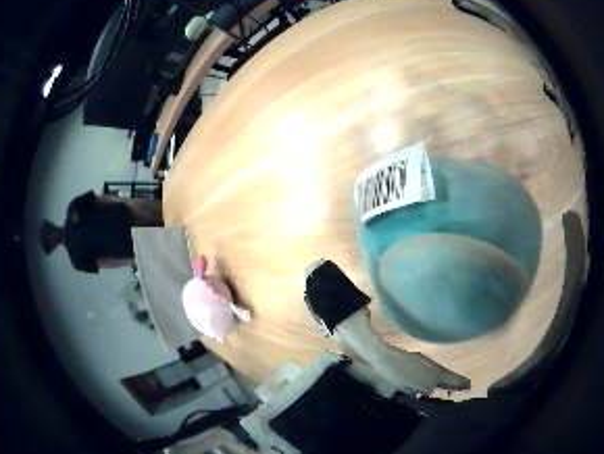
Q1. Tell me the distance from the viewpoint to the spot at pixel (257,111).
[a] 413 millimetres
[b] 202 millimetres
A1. b

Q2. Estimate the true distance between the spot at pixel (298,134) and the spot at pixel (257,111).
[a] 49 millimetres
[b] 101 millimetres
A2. b

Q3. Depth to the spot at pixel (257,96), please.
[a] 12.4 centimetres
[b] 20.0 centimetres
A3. b

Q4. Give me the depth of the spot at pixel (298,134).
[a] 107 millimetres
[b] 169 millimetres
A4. b

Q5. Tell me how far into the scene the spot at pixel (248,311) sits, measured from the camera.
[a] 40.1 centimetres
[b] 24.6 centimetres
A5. b

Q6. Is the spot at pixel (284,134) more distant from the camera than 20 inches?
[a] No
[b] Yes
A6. a

